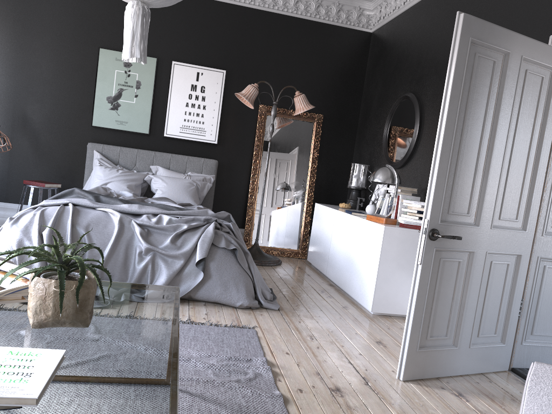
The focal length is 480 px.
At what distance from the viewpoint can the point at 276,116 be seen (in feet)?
23.2

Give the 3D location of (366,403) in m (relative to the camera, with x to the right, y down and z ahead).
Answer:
(0.52, 1.08, 2.76)

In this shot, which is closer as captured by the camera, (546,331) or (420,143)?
(546,331)

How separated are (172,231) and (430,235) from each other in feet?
7.68

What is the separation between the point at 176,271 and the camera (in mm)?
4180

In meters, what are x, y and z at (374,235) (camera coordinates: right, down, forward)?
(0.97, 0.18, 4.71)

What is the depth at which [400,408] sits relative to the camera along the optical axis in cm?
276

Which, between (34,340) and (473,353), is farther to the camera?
(473,353)

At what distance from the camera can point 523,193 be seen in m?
3.41

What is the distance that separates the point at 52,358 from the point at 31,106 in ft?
19.8

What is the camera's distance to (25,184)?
5.99 metres

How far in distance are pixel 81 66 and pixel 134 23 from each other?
3.88m

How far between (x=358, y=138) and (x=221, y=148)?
2.08 meters

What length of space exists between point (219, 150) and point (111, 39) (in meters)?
2.09

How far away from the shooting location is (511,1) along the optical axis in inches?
161

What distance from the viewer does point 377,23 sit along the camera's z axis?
698cm

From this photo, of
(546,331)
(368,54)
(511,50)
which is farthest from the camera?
(368,54)

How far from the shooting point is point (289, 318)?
13.7ft

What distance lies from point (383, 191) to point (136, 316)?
3.93m

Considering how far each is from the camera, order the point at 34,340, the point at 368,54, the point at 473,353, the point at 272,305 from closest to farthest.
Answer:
the point at 34,340 → the point at 473,353 → the point at 272,305 → the point at 368,54

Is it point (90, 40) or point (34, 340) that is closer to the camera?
point (34, 340)

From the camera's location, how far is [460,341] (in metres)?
3.33

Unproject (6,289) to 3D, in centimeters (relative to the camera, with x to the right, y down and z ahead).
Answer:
(-105, 29, 186)
